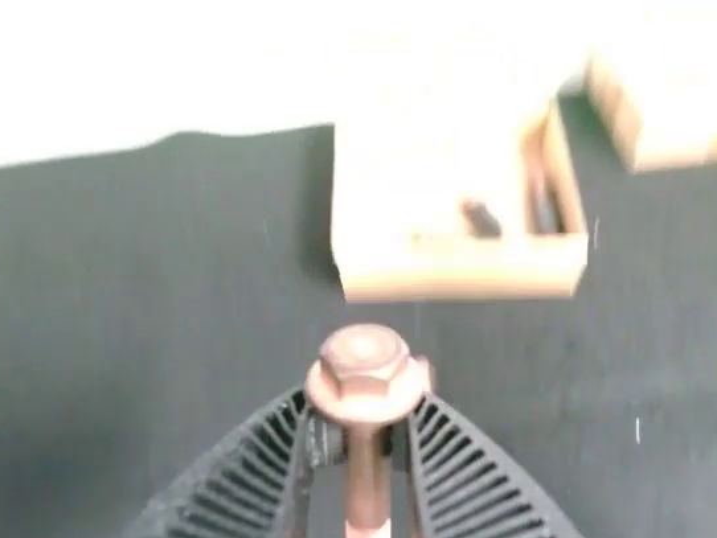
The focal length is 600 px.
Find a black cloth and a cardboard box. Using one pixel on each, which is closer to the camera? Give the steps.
Black cloth: pixel (166, 294), depth: about 40.7 cm
Cardboard box: pixel (406, 165), depth: about 46.5 cm
Comparison: 40.7 < 46.5
Closer to the camera: black cloth
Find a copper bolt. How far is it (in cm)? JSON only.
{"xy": [365, 382], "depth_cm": 11.1}
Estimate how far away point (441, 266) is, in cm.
36.8
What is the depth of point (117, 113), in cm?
47.4
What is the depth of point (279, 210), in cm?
44.5
